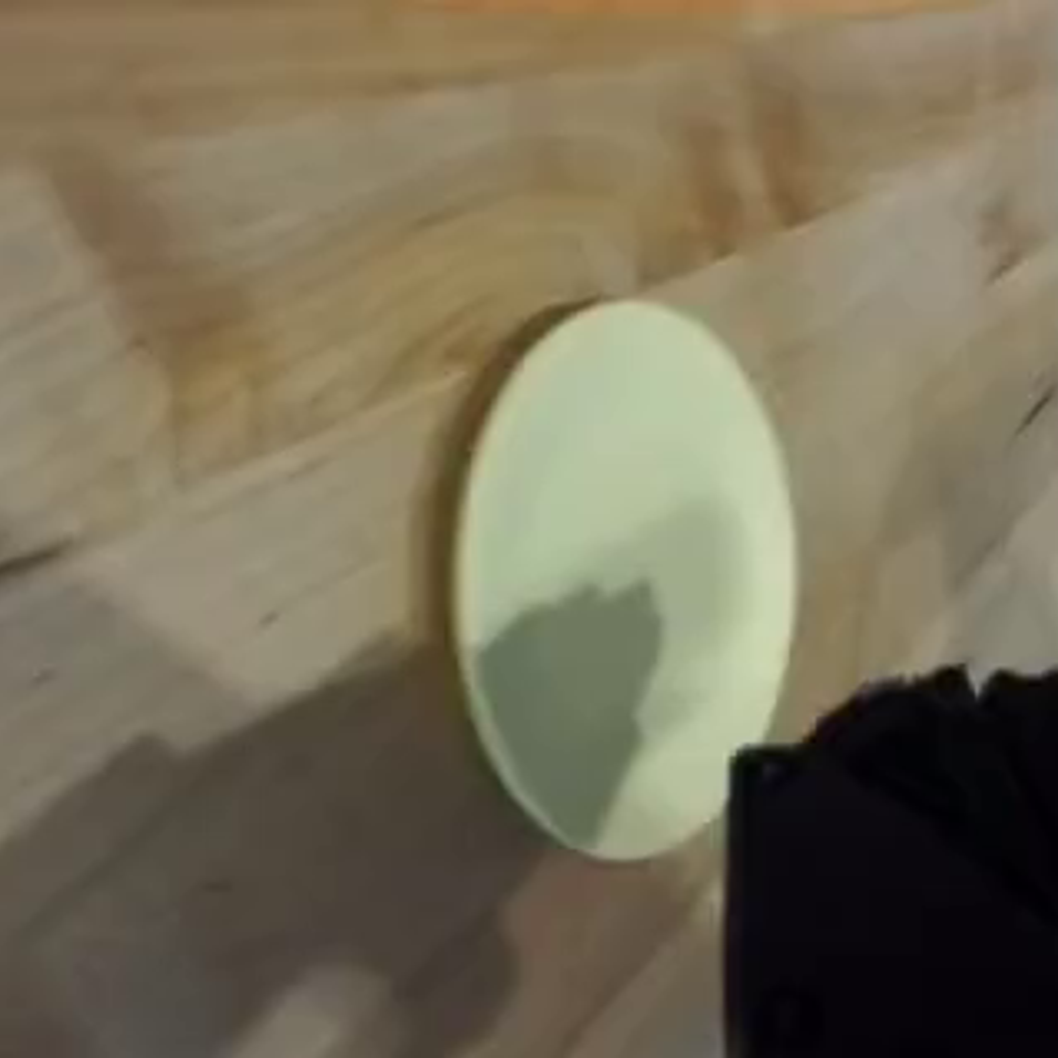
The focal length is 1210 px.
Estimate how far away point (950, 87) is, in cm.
39.3
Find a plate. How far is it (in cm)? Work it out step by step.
Position in the image: (628, 565)
Endpoints: (625, 300), (625, 860)
Span in pixels = 860 − 300 = 560 px
Real span ≈ 11.3 cm
Depth = focal length × real span / span in pixels = 1210 × 11.3 / 560 = 24.4 cm
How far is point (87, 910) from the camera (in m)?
0.158
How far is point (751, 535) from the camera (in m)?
0.284
